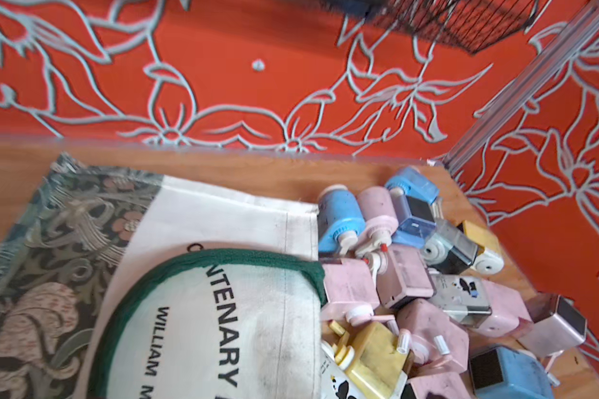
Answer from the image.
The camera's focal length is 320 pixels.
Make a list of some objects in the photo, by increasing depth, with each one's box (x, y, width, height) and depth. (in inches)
1. pink plastic bottle: [397, 299, 72, 76], 15.7 in
2. pink plastic bottle: [320, 259, 59, 62], 16.0 in
3. blue plastic bottle: [318, 185, 47, 70], 17.1 in
4. pink plastic bottle: [376, 244, 58, 67], 17.3 in
5. pink plastic bottle: [356, 187, 42, 70], 18.1 in
6. yellow plastic bottle: [460, 220, 41, 33], 22.4 in
7. blue plastic bottle: [385, 166, 54, 39], 22.8 in

